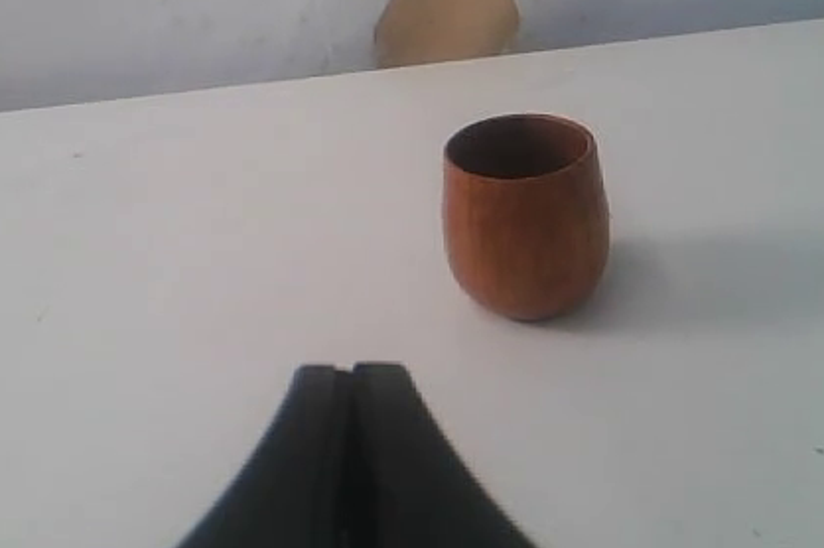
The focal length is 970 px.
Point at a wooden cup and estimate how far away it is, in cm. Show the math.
Location: (527, 215)
Edges: (525, 115), (525, 320)
Size in pixels = 320 - 115 = 205 px
Real size ≈ 9.4 cm
Distance from the camera = focal length × real size / size in pixels = 970 × 9.4 / 205 = 44.5 cm
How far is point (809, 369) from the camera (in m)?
0.389
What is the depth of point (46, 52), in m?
0.765
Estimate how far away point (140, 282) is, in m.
0.513
